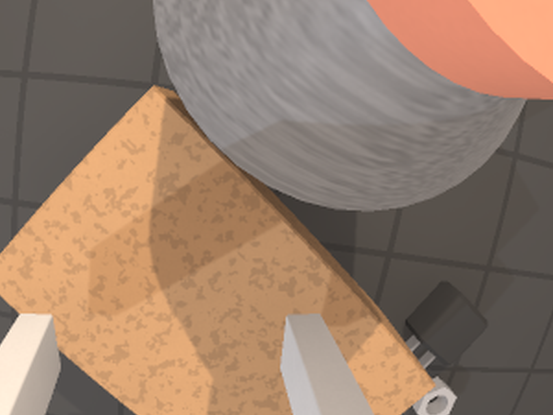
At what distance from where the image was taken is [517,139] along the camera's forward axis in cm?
20.4

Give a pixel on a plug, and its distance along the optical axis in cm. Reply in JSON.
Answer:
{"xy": [445, 325], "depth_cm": 19.5}

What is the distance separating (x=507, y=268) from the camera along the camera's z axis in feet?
0.716

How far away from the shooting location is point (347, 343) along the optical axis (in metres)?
0.141

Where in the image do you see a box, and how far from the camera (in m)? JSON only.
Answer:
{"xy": [196, 297], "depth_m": 0.131}

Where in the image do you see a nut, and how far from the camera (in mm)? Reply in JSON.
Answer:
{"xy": [435, 406], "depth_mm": 226}

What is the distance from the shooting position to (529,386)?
0.782 feet

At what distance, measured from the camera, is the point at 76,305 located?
5.00 inches

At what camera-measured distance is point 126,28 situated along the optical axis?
173mm
